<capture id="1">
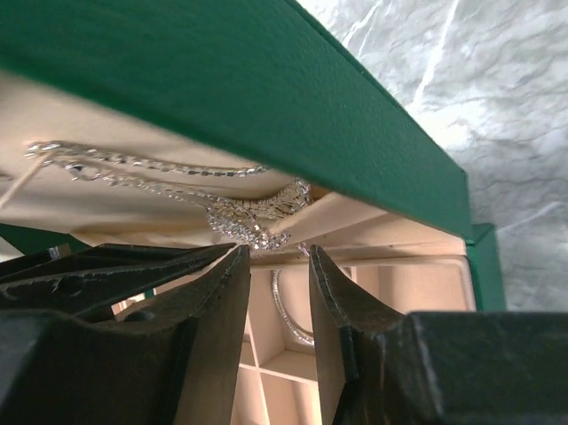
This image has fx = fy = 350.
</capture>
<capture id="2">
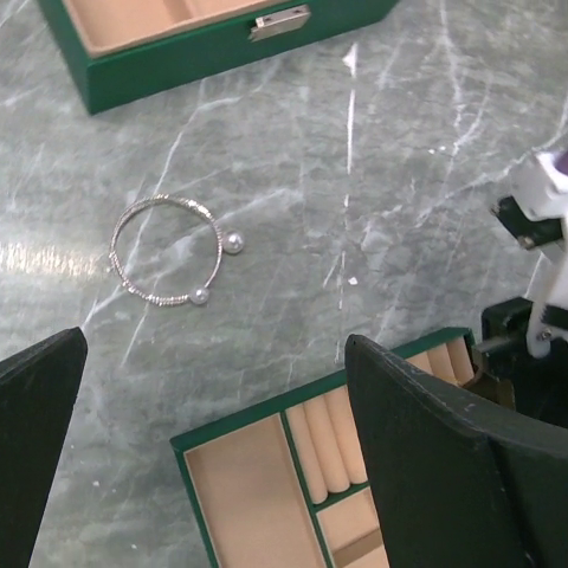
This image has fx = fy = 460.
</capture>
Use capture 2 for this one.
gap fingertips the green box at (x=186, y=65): 197 mm.
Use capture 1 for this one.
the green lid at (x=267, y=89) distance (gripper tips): 109 mm.
